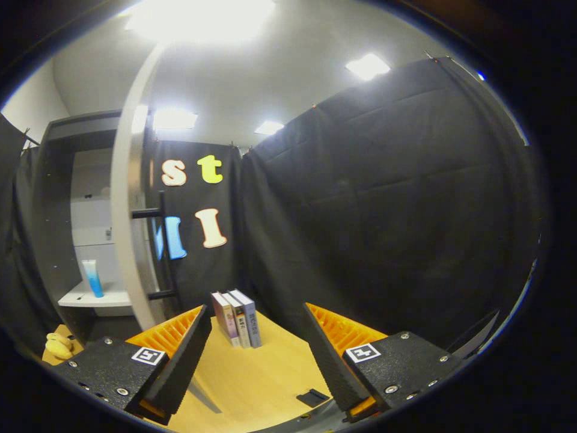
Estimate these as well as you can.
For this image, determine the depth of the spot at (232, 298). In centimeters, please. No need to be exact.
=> 62 cm.
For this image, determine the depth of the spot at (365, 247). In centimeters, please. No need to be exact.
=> 81 cm.
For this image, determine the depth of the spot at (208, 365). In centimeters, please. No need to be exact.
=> 42 cm.
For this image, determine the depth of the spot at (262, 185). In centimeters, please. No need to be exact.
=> 147 cm.
